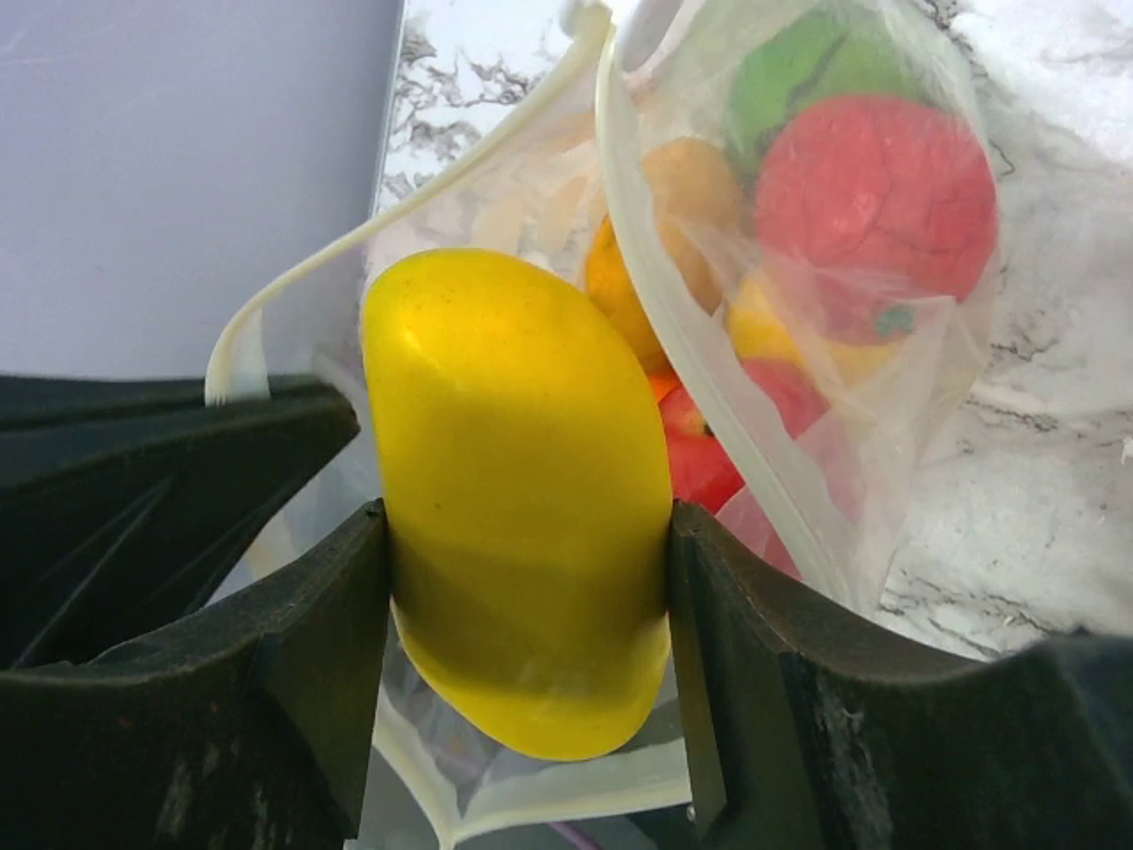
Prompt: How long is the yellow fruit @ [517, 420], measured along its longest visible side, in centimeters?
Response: Roughly 10.0 cm

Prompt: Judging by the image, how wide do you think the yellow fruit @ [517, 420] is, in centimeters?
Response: Roughly 5.3 cm

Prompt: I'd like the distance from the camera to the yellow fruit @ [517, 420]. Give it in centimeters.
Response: Roughly 11.7 cm

